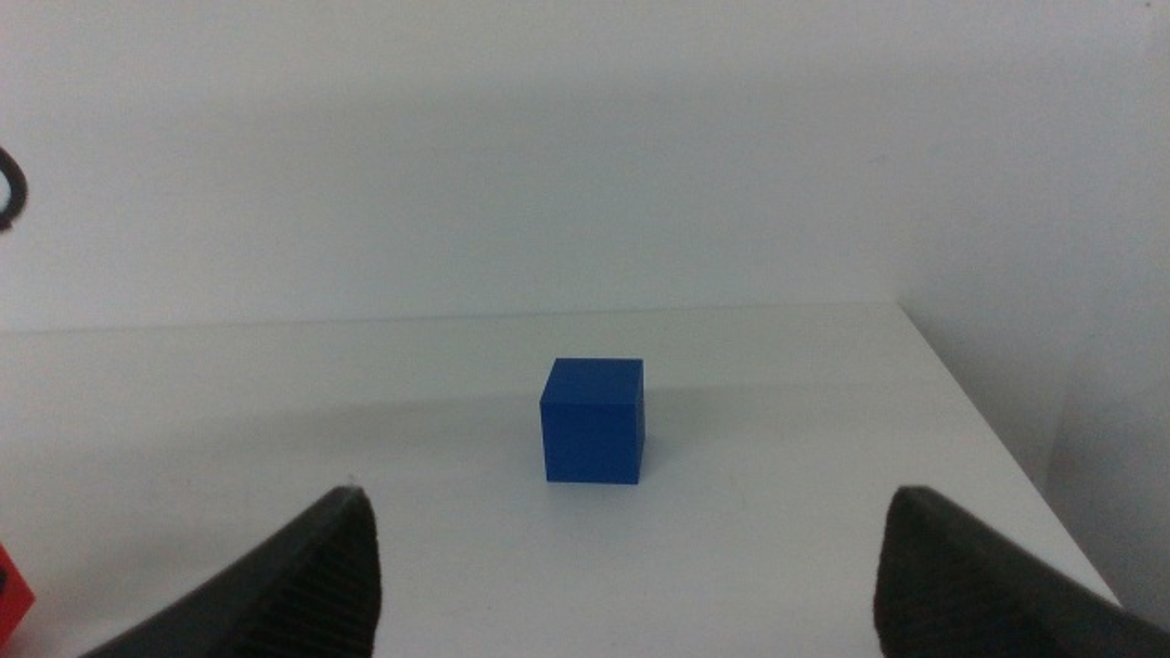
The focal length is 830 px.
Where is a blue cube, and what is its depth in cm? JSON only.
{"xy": [593, 419], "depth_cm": 42.6}
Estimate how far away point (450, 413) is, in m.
0.524
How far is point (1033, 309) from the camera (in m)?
0.643
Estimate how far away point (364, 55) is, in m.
0.578
